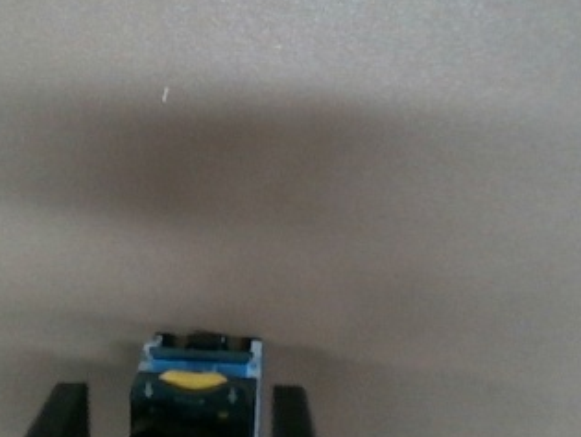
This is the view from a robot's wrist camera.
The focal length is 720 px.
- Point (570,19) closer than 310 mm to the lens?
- yep
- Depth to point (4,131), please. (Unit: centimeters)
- 18.0 cm
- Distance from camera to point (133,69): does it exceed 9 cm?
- yep
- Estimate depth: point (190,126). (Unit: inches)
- 7.1 in
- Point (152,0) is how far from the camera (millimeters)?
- 174 mm
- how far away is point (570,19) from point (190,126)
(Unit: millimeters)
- 98 mm
